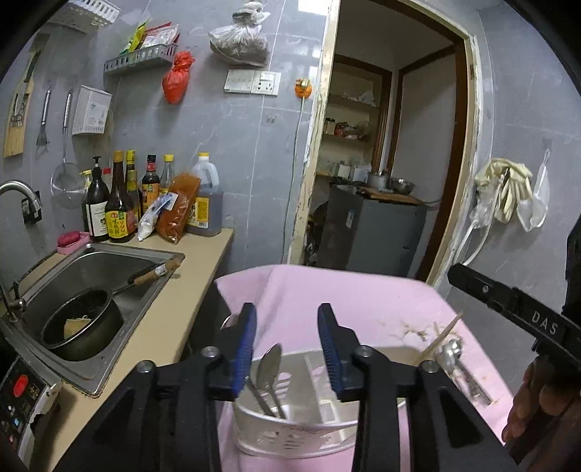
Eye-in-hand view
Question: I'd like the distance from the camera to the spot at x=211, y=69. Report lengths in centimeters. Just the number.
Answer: 52

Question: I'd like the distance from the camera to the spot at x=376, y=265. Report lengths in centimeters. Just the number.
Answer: 130

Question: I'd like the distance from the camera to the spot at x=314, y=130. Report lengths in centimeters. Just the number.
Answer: 65

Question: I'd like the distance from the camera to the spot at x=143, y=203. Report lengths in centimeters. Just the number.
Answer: 63

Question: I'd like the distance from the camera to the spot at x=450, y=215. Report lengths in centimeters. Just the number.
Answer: 83

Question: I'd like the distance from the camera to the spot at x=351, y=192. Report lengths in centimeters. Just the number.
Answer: 127

